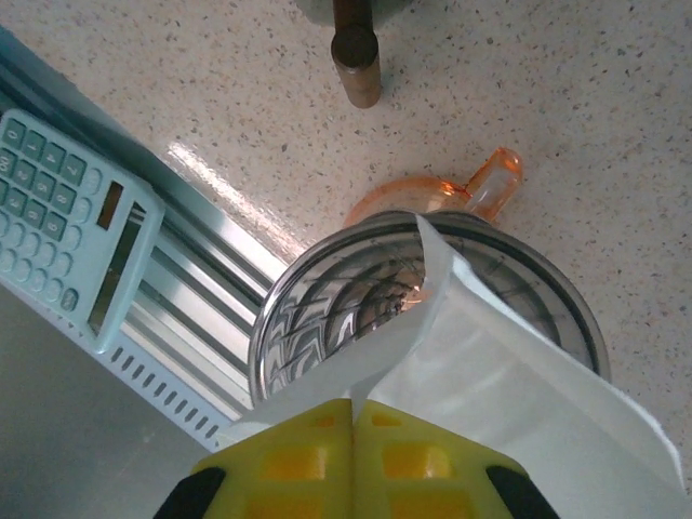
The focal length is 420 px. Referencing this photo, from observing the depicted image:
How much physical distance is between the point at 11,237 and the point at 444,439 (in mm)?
345

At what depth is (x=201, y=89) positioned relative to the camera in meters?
0.273

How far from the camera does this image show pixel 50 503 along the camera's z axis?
403mm

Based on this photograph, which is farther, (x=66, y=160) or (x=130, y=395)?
(x=130, y=395)

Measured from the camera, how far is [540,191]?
25.8 centimetres

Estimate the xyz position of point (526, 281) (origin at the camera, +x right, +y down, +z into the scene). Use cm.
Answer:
(5.1, 0.5, 12.0)

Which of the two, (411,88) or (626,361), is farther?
(626,361)

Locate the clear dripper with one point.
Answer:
(323, 315)

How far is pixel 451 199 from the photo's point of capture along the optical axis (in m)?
0.245

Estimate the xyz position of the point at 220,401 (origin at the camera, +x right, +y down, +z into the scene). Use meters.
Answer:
(-0.102, 0.111, 0.338)

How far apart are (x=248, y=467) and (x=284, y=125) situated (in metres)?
0.241

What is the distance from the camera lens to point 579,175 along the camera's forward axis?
0.253m

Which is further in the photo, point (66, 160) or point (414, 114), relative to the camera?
point (66, 160)

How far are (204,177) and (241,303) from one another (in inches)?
3.66

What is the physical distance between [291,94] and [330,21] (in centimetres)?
4.8

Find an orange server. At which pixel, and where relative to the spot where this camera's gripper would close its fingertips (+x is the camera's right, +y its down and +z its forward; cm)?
[492,178], offset (6.5, -7.4, 10.0)

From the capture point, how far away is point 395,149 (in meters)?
0.265

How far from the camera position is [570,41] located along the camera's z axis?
23.4 cm

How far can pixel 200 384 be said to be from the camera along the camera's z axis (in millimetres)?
336
